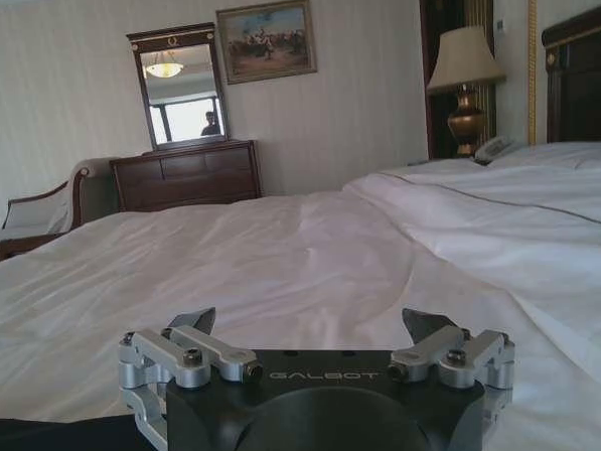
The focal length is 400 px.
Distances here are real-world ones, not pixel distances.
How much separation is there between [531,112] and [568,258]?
1964 mm

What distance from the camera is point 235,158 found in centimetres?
313.5

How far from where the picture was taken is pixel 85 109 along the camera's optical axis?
3.442m

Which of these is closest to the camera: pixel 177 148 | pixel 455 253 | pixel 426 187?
pixel 455 253

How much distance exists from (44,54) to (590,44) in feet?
12.695

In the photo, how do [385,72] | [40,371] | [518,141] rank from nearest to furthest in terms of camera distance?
[40,371], [518,141], [385,72]

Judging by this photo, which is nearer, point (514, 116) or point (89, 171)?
point (514, 116)

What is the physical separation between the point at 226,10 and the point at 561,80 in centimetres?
265.5

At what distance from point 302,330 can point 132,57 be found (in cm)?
358.2

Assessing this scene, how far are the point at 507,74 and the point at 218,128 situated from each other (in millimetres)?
2291

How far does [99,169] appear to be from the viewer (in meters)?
2.949

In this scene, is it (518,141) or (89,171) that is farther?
(89,171)

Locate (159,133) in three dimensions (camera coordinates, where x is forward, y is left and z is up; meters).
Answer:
(3.483, 1.257, 0.822)

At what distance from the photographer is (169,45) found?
333.1 centimetres

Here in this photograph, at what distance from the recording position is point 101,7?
3.276 metres

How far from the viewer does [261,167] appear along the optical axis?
364.8cm

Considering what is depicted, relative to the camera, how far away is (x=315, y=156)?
3.655 m

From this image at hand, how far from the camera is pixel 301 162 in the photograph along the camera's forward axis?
365.9 centimetres

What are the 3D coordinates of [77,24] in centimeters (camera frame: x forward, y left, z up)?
(329.4, 190.7, 171.7)

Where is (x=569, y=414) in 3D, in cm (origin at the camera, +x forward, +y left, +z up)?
(34.2, -23.2, -16.3)

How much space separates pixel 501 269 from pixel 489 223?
0.134 meters

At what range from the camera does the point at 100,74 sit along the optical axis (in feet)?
11.122

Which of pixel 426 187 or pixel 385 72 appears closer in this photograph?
pixel 426 187
